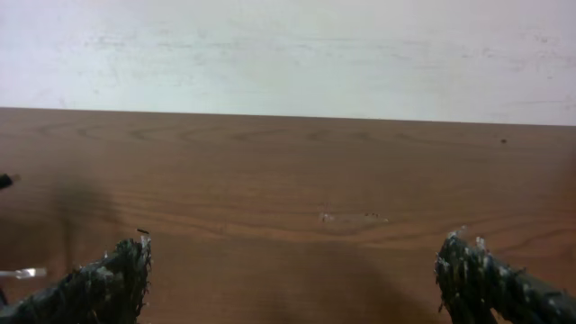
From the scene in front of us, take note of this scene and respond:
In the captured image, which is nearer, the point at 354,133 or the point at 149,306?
the point at 149,306

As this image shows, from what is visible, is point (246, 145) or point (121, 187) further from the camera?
point (246, 145)

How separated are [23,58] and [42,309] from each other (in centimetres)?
77.3

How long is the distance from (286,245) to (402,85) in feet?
1.37

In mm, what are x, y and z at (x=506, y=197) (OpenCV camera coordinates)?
(299, 50, 391)

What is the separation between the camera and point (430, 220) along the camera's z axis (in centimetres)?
35.2

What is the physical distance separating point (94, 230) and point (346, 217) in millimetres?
296

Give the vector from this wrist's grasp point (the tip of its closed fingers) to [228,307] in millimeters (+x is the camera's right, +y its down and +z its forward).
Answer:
(-50, 95, 162)

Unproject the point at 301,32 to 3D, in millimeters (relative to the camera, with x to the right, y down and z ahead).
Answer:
(31, -236, 538)

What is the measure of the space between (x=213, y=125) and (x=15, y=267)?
0.36 metres

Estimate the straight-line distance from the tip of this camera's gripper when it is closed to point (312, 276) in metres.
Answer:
0.21

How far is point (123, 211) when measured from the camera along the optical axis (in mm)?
363

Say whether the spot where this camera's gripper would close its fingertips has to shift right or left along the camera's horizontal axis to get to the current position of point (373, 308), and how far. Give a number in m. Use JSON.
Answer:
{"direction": "right", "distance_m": 0.079}

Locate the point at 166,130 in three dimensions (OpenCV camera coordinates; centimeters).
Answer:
(-22.8, -5.7, 56.1)

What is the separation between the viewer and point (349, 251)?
31.1 centimetres

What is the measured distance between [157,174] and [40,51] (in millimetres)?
424

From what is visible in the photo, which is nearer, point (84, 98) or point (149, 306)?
point (149, 306)

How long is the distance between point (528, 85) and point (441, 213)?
15.41 inches

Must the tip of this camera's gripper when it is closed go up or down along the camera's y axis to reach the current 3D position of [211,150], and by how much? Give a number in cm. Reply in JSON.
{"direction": "up", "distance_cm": 5.1}

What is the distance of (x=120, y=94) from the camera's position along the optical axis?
624 millimetres

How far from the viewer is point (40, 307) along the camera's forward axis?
0.06 meters

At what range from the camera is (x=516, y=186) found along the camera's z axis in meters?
0.41

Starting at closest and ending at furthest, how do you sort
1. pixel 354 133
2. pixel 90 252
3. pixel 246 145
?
pixel 90 252, pixel 246 145, pixel 354 133

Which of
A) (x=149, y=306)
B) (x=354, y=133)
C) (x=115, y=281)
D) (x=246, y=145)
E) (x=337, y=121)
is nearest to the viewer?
(x=115, y=281)

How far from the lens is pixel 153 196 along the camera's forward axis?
39.0cm

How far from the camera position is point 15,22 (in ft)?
1.87

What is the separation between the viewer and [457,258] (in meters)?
0.08
